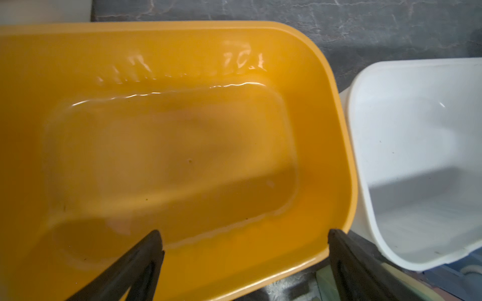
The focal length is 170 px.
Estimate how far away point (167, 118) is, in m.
0.16
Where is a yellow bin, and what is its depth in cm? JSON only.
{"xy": [176, 128], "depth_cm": 16.1}
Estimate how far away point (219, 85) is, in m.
0.17
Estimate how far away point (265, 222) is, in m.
0.16
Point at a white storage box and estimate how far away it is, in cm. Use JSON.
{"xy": [412, 105], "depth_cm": 23.6}
